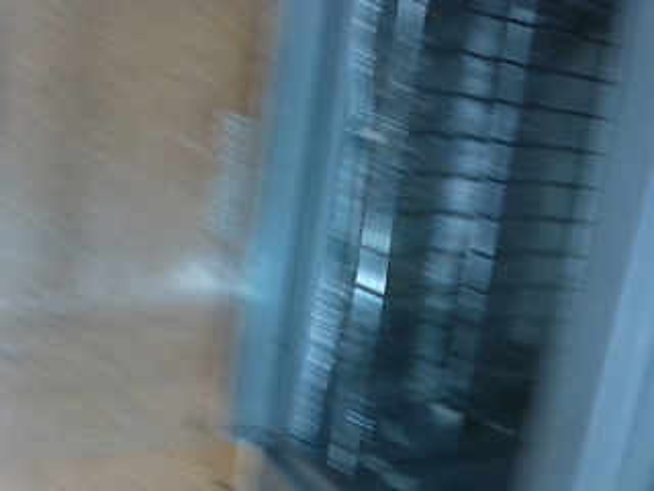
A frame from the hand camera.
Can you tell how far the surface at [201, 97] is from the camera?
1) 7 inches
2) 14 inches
2

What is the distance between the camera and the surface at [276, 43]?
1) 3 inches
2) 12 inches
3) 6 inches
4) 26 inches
2

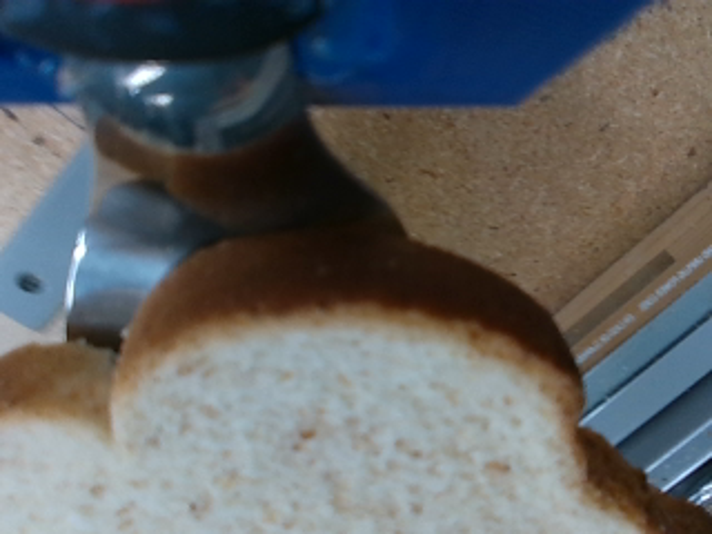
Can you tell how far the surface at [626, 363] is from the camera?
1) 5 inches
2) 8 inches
2

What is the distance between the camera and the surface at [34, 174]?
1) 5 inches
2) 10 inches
2

